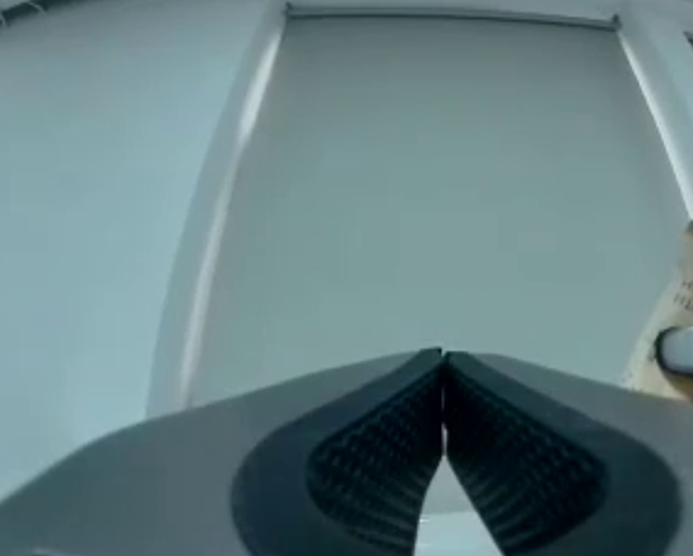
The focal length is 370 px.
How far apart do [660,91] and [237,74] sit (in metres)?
1.573

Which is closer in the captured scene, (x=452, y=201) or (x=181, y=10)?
(x=452, y=201)

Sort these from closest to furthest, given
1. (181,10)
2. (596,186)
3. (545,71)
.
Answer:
(596,186) → (545,71) → (181,10)

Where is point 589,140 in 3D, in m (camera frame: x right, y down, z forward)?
(0.829, -0.445, 1.018)

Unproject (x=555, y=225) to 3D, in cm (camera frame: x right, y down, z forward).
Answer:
(61.6, -13.3, 97.7)

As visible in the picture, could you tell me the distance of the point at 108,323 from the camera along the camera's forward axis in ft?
3.149

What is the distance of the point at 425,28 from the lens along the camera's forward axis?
1.260 metres

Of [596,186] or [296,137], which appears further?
[296,137]

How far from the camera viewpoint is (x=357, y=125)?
3.882ft

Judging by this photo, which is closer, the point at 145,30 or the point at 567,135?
the point at 567,135

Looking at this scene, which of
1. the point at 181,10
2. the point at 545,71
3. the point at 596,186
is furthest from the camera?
the point at 181,10

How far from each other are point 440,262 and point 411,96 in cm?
62.2

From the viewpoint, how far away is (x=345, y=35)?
4.306 feet

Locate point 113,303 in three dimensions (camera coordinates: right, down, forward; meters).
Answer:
(-0.616, 0.092, 0.971)

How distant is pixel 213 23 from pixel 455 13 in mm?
1014

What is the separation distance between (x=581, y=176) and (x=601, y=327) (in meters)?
0.492

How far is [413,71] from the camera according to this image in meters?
1.208

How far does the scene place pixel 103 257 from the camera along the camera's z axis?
1.016 m

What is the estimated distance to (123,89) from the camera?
47.59 inches

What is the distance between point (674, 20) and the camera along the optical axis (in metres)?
0.896

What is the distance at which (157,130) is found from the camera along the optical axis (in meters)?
1.108

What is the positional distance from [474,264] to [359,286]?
1.066ft

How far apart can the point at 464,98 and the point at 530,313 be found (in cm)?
77.5
